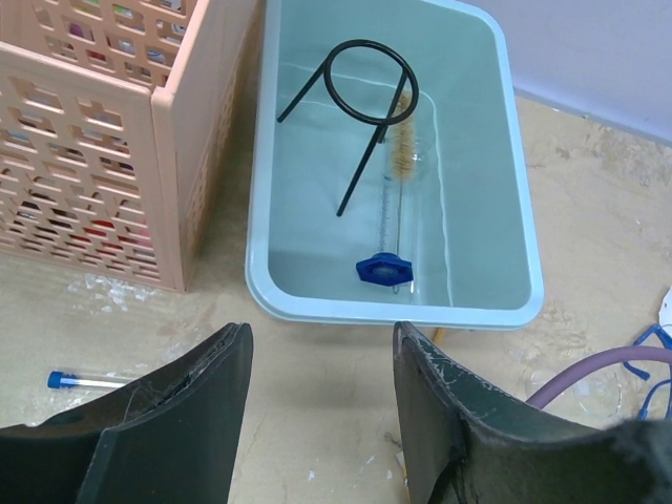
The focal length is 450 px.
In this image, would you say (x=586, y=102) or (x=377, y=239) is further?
(x=586, y=102)

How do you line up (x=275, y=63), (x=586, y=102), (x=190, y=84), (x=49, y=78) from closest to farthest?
(x=49, y=78) → (x=190, y=84) → (x=275, y=63) → (x=586, y=102)

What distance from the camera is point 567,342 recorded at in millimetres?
495

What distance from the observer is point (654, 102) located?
2.015 ft

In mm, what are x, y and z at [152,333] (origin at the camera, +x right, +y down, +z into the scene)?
(-153, 68, 378)

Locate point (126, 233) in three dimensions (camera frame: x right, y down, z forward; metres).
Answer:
(-0.128, -0.011, 0.277)

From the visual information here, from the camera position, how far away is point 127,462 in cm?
6.2

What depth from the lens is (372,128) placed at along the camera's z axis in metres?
0.505

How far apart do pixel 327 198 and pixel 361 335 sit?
14.1 centimetres

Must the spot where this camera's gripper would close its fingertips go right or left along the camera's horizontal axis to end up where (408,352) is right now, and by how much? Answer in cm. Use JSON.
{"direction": "right", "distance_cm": 2.4}

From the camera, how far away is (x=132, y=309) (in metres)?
0.380

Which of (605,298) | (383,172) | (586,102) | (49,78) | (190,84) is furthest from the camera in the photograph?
(586,102)

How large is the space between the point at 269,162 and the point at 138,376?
0.209 metres

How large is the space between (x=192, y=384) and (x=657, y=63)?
2.243 feet

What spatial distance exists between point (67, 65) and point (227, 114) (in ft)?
0.705

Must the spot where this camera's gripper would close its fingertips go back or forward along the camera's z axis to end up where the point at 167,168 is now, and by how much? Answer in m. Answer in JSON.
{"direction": "forward", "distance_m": 0.039}

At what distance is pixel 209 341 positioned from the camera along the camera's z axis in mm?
121

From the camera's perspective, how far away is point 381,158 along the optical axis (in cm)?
49.6

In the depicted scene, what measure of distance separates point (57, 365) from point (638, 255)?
2.137ft

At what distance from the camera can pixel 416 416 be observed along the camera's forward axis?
103 mm

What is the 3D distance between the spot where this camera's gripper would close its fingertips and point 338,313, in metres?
0.129

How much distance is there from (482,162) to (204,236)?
10.24 inches

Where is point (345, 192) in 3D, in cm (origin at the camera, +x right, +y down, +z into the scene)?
(1.0, -6.1, 47.0)

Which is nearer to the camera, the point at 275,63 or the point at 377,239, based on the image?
the point at 275,63

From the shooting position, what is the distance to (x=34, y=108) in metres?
0.165

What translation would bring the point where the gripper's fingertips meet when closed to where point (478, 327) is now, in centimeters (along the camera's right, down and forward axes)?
(10.2, 2.5, 15.8)

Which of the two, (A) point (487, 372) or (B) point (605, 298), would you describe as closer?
(A) point (487, 372)
